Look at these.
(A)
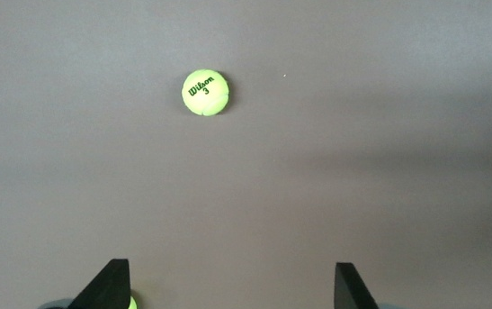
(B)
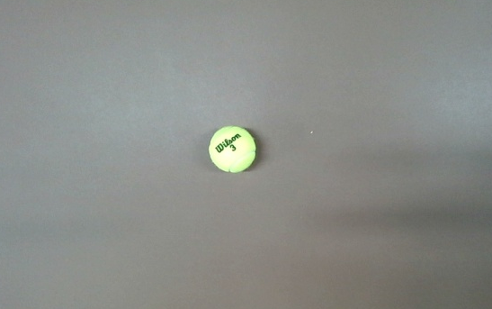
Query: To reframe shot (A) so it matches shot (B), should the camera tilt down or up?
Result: Up.
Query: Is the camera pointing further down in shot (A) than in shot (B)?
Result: Yes.
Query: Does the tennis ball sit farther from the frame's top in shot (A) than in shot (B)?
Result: No.
